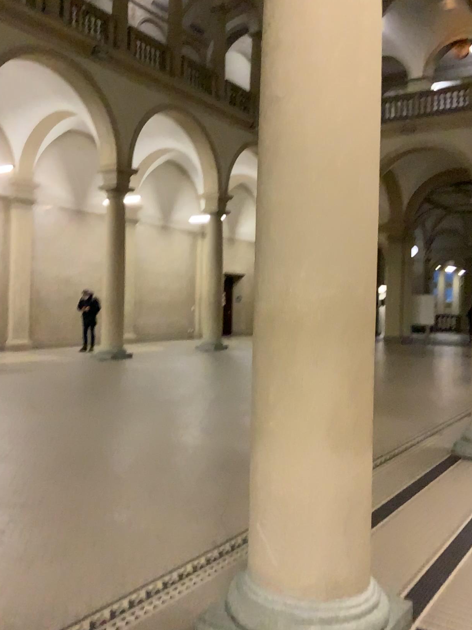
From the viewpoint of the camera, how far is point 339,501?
2.53m

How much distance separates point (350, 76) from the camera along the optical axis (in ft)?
8.16

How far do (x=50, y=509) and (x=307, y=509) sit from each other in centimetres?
224

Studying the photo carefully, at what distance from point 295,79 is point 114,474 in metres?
3.43

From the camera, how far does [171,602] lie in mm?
2921

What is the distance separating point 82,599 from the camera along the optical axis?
2.95m

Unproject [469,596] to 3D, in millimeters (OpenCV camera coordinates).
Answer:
(1158, 1395, 3113)

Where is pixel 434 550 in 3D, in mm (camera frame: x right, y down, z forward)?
(1171, 1384, 3687)

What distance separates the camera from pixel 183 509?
4.19 meters

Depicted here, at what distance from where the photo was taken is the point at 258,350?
8.55 ft

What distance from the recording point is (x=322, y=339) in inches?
98.1

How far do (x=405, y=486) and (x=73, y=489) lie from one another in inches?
100.0

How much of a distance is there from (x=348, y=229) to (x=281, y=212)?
280 mm

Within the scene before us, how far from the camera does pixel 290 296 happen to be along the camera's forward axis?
2504 millimetres

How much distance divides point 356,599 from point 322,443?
2.16 feet

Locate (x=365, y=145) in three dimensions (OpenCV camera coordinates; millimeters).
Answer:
(534, -698, 2526)

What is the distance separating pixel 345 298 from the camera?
8.24 feet
